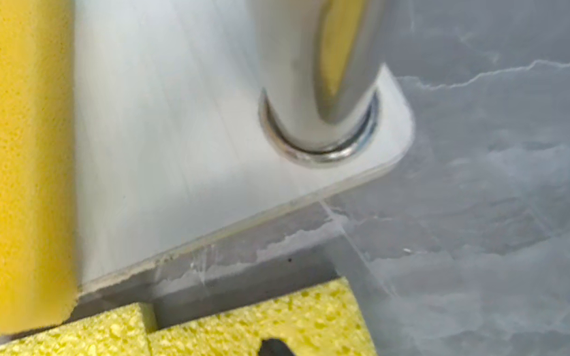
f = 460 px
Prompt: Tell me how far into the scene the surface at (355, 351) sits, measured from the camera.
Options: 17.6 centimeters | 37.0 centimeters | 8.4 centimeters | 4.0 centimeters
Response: 17.6 centimeters

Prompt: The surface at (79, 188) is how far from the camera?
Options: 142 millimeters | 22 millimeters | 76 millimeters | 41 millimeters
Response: 142 millimeters

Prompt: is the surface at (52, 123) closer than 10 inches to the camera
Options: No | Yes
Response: Yes

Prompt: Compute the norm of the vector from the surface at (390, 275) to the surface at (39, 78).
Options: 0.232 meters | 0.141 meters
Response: 0.141 meters

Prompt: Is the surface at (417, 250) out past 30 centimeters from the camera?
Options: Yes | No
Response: No

